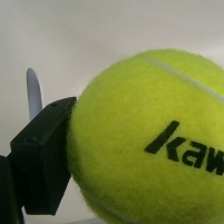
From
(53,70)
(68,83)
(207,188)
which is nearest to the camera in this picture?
(207,188)

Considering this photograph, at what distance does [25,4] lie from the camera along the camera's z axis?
20.1 cm

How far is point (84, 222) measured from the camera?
0.388 feet

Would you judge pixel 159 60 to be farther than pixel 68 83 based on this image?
No

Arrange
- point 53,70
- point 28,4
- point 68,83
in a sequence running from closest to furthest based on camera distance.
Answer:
point 28,4
point 53,70
point 68,83

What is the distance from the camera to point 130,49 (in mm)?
285

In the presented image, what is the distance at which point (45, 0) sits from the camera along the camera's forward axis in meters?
0.210

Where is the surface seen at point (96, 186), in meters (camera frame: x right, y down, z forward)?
(-0.004, 0.022, 0.072)

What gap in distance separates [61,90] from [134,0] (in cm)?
11.6

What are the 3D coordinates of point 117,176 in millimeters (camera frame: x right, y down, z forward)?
(2, 18, 67)

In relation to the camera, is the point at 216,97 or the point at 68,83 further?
the point at 68,83

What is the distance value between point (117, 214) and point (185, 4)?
0.757 ft

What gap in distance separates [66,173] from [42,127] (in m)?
0.019

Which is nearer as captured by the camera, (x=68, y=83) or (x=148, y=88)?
(x=148, y=88)

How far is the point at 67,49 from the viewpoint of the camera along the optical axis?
0.847 feet

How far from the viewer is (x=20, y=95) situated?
186 millimetres

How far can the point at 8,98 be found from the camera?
6.68 inches

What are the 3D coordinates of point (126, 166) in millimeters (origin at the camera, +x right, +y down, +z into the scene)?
(4, 15, 67)

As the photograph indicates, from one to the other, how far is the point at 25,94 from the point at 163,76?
0.147m

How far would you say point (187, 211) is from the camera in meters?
0.066

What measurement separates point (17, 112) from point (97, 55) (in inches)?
5.27

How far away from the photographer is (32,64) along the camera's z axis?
221mm
